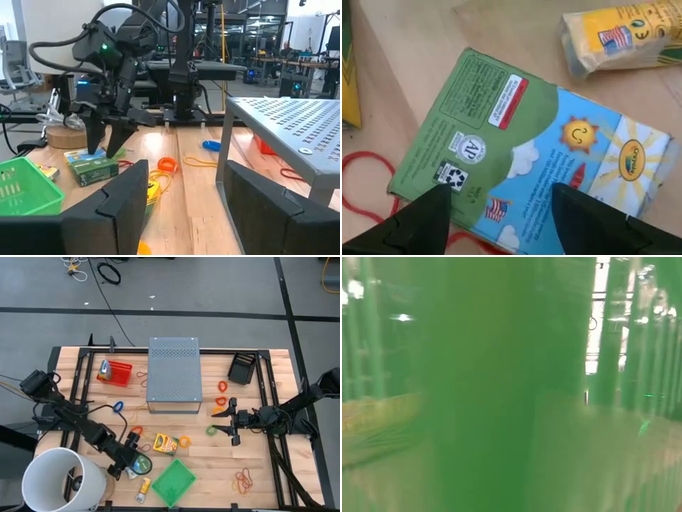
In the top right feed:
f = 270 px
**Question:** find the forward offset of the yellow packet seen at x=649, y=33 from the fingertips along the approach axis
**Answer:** I'd say 0.038 m.

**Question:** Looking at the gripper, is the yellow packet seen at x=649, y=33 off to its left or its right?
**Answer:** For the yellow packet seen at x=649, y=33, it's right.

